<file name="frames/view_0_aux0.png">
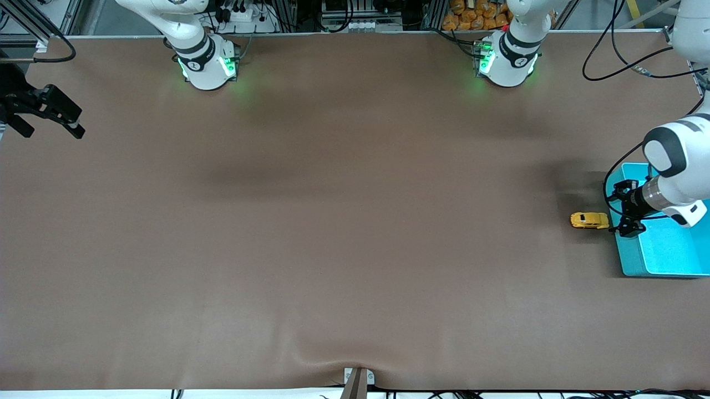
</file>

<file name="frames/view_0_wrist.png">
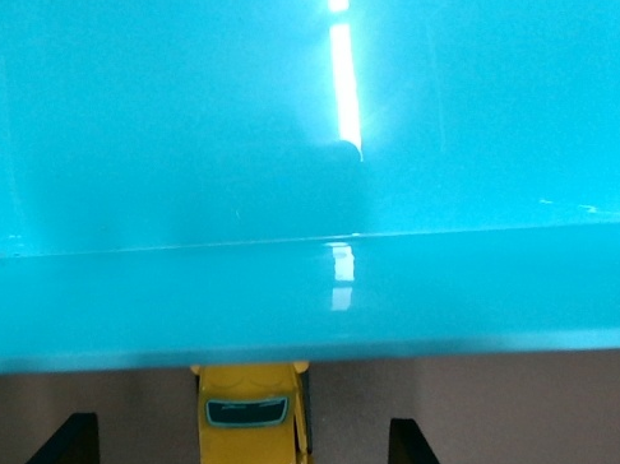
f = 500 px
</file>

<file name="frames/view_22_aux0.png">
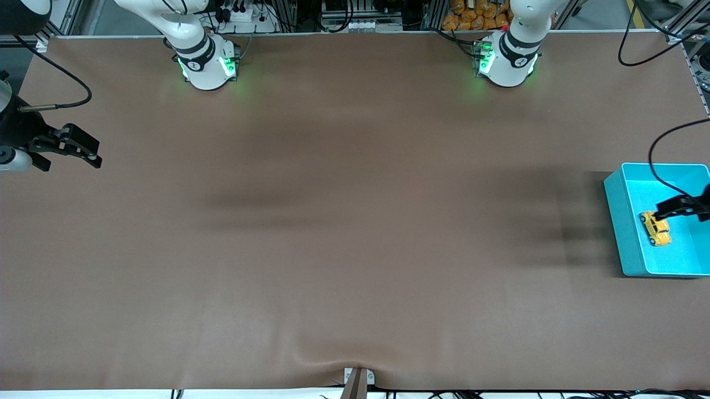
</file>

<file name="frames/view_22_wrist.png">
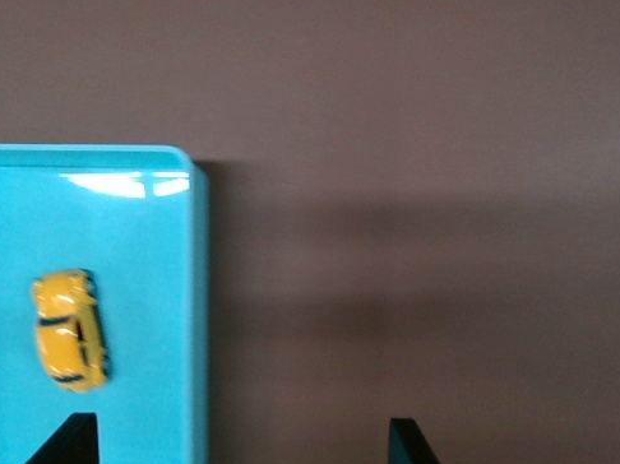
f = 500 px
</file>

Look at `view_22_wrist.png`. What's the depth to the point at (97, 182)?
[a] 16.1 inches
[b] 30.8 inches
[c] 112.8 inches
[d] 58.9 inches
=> [a] 16.1 inches
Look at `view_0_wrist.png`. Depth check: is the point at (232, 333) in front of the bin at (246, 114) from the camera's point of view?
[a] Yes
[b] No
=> [a] Yes
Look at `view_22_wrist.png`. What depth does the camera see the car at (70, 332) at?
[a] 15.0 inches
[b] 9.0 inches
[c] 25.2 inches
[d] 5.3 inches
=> [a] 15.0 inches
